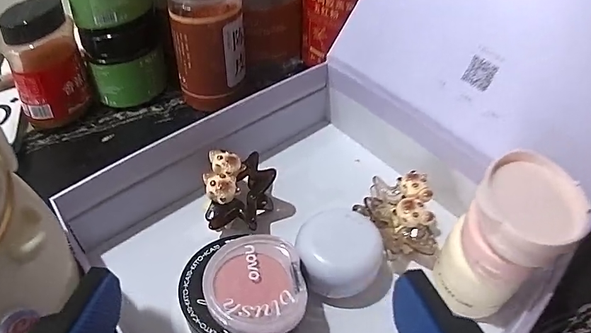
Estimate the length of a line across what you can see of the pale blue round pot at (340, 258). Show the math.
Real size: about 5.3 cm
Edge pixels: (325, 209), (357, 295)
Size in pixels = sqrt((357 - 325)^2 + (295 - 209)^2) = 92 px
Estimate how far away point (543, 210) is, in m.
0.169
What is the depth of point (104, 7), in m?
0.319
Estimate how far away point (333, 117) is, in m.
0.351
